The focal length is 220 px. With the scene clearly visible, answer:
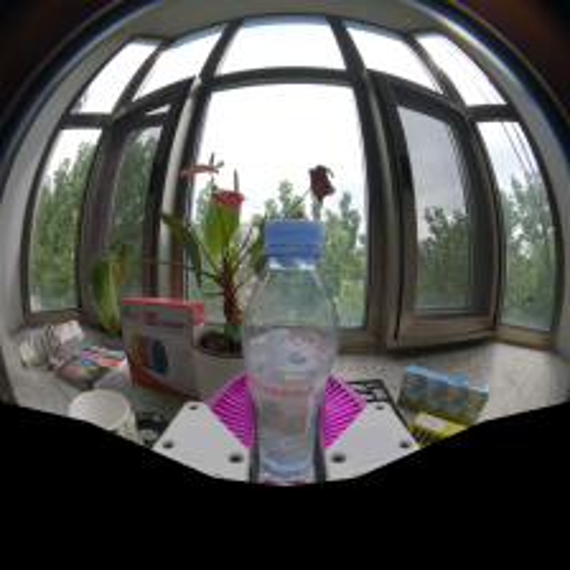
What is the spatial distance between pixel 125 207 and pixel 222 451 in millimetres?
986

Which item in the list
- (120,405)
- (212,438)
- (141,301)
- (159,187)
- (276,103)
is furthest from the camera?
(276,103)

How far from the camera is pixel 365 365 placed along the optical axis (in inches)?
23.60

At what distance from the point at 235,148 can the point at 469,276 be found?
1034 mm

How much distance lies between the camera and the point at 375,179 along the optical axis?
657mm

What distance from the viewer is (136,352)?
1.351ft

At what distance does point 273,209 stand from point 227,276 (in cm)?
40.9

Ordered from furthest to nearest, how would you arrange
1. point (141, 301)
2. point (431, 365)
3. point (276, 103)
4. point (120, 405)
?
point (276, 103) → point (431, 365) → point (141, 301) → point (120, 405)

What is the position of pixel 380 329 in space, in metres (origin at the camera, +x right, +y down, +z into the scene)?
(0.322, 0.154, 0.698)

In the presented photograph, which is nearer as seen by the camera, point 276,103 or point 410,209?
point 410,209

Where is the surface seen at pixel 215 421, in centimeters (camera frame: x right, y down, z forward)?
(-3.1, 6.1, 8.1)

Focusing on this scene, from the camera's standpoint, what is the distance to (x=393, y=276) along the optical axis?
61.8cm

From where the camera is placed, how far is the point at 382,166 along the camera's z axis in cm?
61.3

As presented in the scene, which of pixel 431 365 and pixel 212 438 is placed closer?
pixel 212 438

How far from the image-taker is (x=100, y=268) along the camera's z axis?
0.363 metres

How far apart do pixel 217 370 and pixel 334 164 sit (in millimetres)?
722

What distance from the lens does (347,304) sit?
732 millimetres

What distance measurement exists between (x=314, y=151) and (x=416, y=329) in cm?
69.5

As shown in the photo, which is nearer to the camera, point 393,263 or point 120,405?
point 120,405

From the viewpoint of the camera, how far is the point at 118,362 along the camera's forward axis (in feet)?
1.496

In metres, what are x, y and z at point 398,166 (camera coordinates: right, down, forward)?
(0.353, -0.368, 0.559)

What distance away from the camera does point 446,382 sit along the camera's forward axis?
29.3 centimetres

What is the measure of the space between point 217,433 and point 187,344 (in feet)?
1.202
